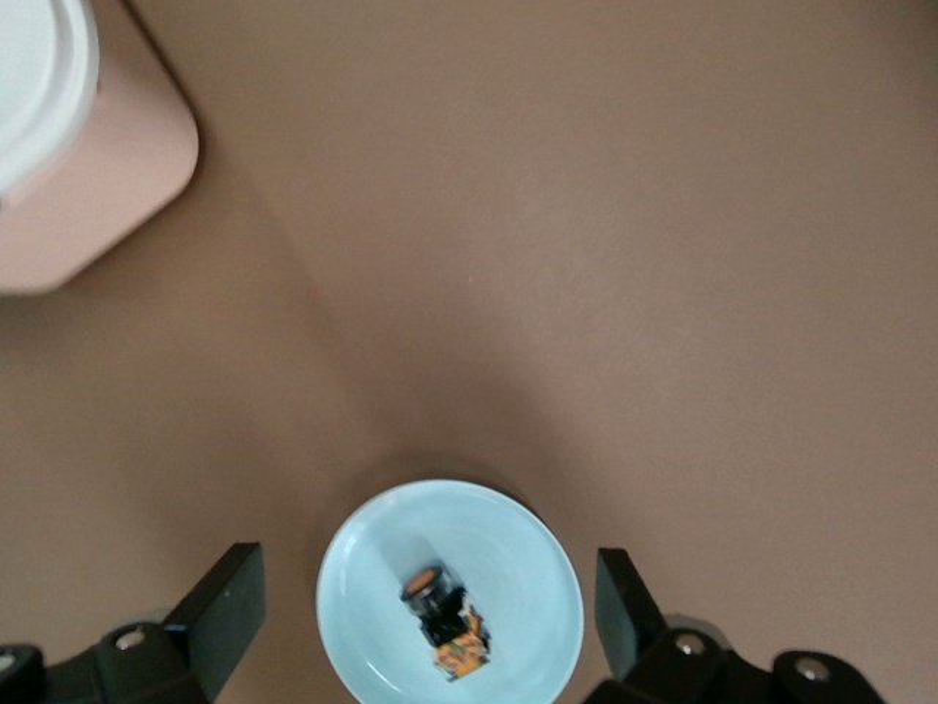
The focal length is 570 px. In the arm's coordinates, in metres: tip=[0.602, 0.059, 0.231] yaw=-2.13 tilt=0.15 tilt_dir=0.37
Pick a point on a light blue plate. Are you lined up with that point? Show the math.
Light blue plate: pixel (493, 543)
Going straight down, the gripper lands at: (494, 431)
Gap right in the image ≈ -0.002 m
Gap up in the image ≈ -0.078 m
Image right, in the arm's axes = (cos(yaw), sin(yaw)) = (cos(-2.13), sin(-2.13)) = (-0.531, -0.848)
Image up, in the arm's axes = (-sin(yaw), cos(yaw)) = (0.848, -0.531)
Move = gap right * image right + gap up * image up = -0.002 * (-0.531, -0.848) + (-0.078) * (0.848, -0.531) = (-0.065, 0.043) m
Target = tip + move = (0.602, 0.059) + (-0.065, 0.043) = (0.537, 0.102) m
Distance to move = sqrt((-0.065)^2 + 0.043^2) = 0.078 m
Lined up (within 0.02 m)? 0.078 >= 0.02, so no
